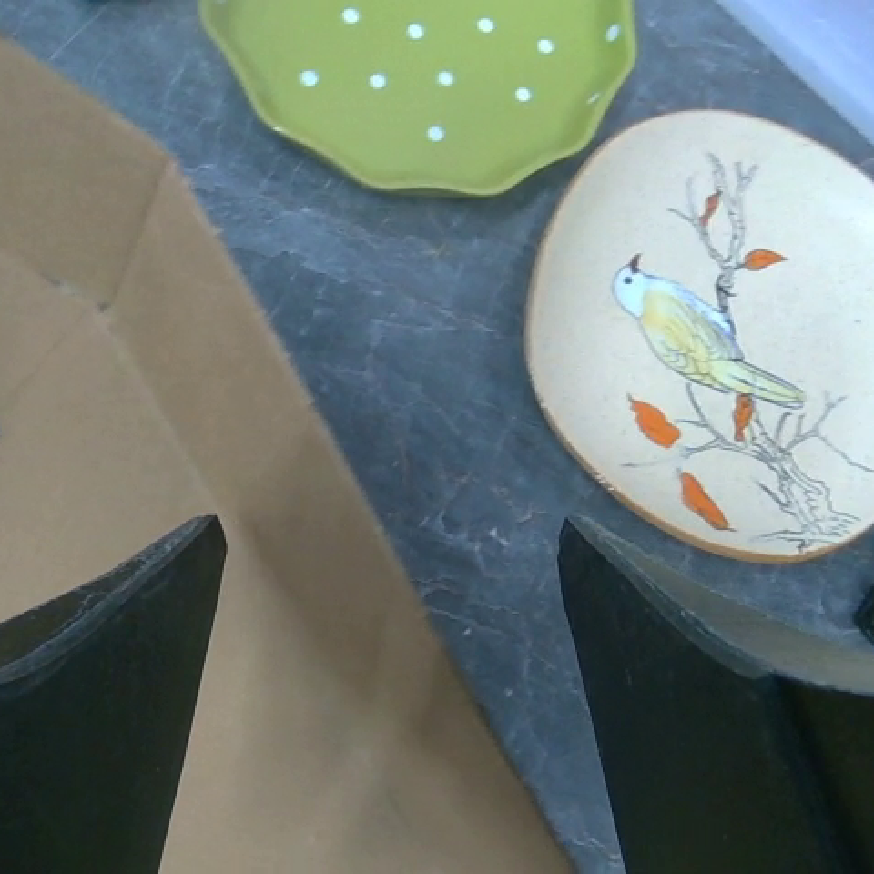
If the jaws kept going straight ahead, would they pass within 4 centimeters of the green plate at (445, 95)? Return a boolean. true
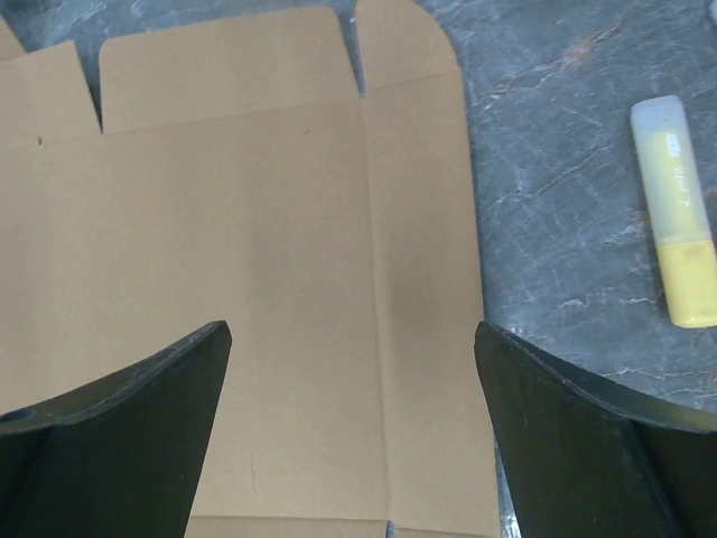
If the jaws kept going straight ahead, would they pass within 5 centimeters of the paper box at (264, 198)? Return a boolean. false
